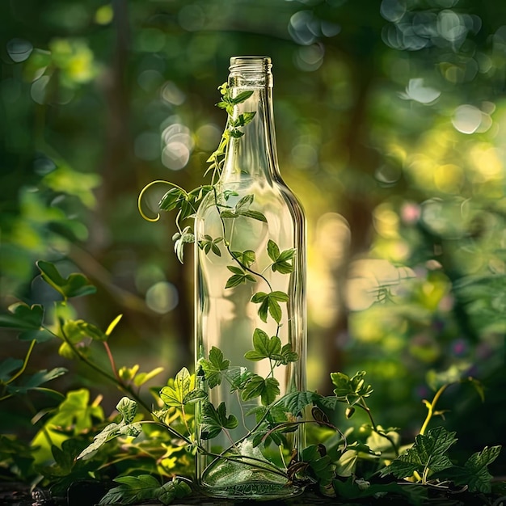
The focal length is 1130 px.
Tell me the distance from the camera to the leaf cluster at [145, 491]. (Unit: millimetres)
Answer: 727
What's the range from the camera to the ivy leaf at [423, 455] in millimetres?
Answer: 731
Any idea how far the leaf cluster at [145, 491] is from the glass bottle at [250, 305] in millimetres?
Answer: 146
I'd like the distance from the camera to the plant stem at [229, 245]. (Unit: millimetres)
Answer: 770
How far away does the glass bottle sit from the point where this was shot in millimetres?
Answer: 783
